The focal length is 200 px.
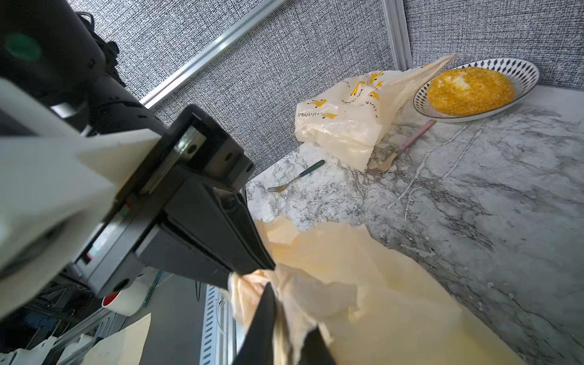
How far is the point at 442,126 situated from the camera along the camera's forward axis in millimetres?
490

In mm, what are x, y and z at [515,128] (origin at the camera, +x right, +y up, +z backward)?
(421, 96, -399)

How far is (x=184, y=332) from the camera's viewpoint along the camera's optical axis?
0.470 m

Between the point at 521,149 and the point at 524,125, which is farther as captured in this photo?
the point at 524,125

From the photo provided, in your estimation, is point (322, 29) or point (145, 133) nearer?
point (145, 133)

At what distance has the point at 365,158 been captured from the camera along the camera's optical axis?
48.0 cm

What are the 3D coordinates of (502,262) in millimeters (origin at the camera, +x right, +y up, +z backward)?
(282, -100, -288)

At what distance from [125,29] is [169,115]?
0.229 meters

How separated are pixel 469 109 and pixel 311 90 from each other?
1.554 feet

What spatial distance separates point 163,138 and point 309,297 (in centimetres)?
9.9

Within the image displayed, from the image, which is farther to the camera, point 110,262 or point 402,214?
point 402,214

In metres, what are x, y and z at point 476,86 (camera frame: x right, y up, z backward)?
(0.375, 0.182, -0.424)

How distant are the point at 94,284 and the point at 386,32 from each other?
945 mm

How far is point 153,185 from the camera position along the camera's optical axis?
9.6 centimetres

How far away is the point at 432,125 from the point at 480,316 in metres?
0.389

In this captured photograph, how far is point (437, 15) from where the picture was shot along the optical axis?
58.5 cm

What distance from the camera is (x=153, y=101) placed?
61.5 centimetres

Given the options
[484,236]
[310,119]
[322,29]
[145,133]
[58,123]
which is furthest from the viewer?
[322,29]

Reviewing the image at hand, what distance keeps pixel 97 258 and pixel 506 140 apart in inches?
23.02

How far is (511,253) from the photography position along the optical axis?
290mm

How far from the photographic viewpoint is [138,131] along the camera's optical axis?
91mm

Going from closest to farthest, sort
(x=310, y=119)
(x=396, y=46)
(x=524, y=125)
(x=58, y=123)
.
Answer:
(x=58, y=123) < (x=524, y=125) < (x=310, y=119) < (x=396, y=46)

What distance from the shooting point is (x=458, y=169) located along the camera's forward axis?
1.321 ft
